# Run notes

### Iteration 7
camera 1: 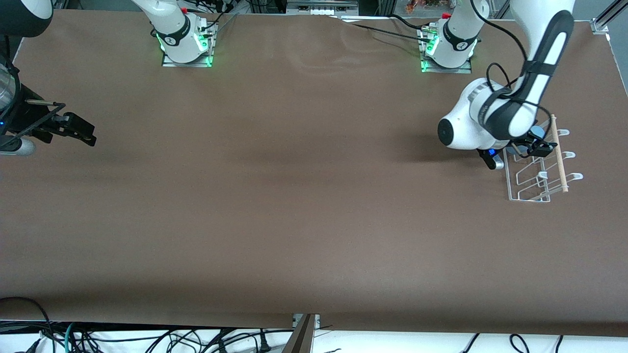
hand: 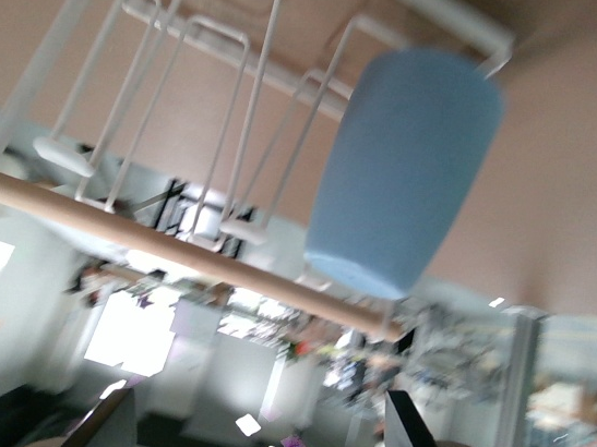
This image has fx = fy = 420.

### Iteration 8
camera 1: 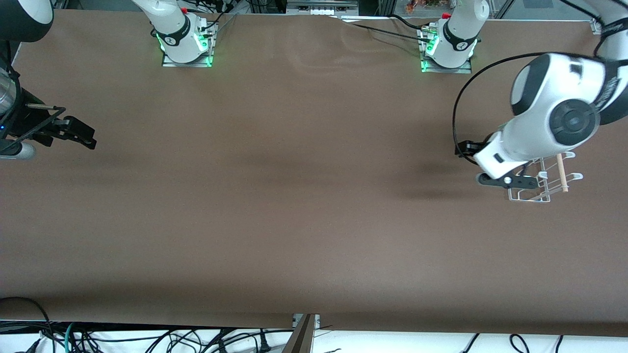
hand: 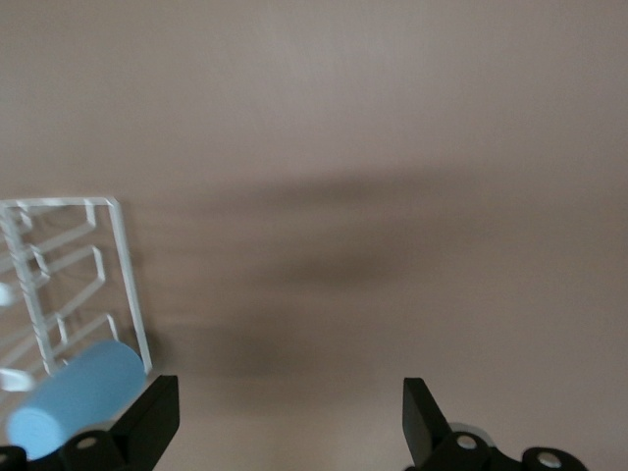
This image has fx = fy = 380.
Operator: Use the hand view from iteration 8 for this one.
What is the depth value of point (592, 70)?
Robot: 0.356m
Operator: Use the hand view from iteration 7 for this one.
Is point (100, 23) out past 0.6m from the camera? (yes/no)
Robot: No
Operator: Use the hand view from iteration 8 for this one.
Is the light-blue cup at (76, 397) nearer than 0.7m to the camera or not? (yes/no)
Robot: Yes
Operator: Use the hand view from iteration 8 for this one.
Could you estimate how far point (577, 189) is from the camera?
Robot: 0.391m
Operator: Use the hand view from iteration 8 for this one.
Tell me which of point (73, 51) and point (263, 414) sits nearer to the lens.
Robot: Point (73, 51)
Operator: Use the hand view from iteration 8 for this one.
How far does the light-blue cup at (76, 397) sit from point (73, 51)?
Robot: 0.336m
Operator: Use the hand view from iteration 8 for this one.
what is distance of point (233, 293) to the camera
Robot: 0.450m
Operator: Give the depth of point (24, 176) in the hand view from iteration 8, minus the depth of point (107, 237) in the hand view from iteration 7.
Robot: 0.214m
